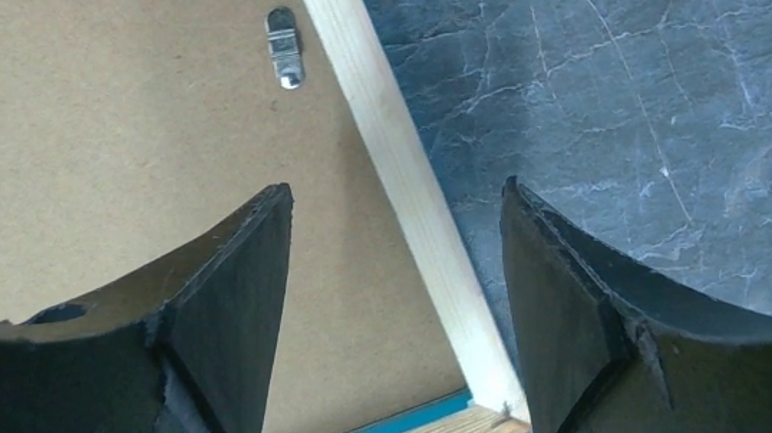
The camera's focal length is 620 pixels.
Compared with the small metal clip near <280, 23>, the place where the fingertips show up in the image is lower.
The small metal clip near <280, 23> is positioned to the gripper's left.
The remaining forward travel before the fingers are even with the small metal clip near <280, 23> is 0.059 m.
